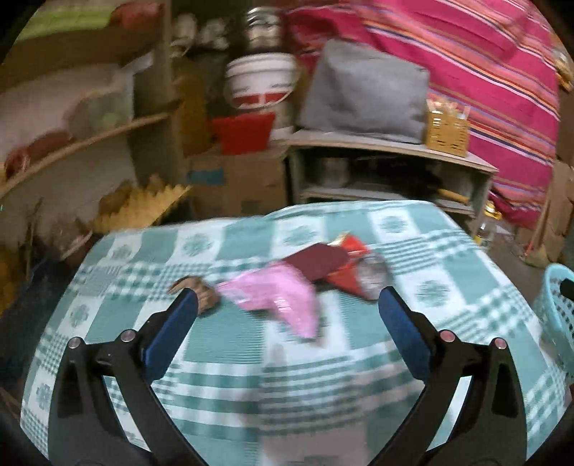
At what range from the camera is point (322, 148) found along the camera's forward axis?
0.795m

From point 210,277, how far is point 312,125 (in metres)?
0.763

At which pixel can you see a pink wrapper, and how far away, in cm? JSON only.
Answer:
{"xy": [276, 298], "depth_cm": 17.4}

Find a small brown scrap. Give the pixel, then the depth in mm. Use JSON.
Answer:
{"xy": [201, 290], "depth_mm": 213}

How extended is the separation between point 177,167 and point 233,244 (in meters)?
0.498

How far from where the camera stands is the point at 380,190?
2.587 feet

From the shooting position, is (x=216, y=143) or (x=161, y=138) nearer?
(x=161, y=138)

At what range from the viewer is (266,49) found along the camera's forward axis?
0.650 meters

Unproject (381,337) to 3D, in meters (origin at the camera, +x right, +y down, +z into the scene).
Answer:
(0.092, 0.107, 0.184)

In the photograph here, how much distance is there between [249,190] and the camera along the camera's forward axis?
66.1cm

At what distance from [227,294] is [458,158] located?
2.464 feet

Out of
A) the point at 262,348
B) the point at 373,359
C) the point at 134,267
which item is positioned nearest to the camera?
the point at 373,359

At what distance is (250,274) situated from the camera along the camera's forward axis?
0.718ft

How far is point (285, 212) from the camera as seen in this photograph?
35.6 centimetres

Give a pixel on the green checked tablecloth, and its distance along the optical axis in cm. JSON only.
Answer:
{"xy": [431, 280], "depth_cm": 23.5}

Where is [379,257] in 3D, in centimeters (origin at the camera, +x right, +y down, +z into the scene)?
(9.3, 2.9, 20.8)

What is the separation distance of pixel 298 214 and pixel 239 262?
0.415ft

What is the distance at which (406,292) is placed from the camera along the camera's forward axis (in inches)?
8.91

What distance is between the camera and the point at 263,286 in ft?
0.626
